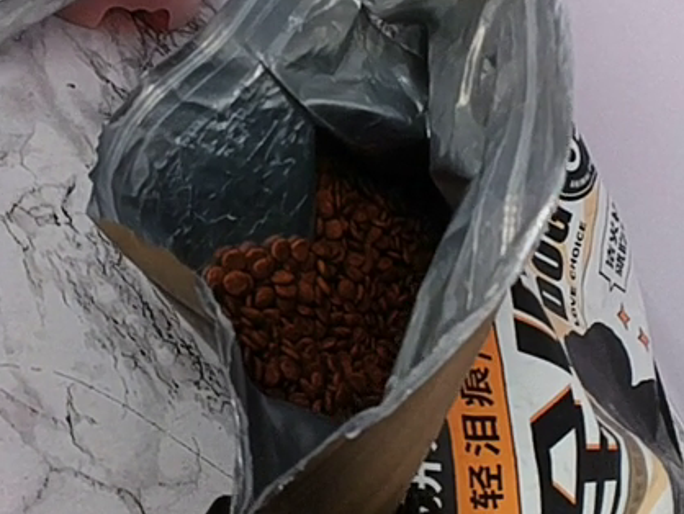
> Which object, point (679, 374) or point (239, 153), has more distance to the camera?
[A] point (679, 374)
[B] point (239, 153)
A
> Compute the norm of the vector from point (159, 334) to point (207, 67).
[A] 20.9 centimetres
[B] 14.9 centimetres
B
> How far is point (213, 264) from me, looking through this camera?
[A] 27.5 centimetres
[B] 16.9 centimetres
B
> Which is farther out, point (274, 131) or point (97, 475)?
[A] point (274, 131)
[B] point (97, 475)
B
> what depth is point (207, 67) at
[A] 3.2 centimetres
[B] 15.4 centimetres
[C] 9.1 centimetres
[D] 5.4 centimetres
B
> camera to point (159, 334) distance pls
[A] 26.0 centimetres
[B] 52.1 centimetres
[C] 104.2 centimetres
A
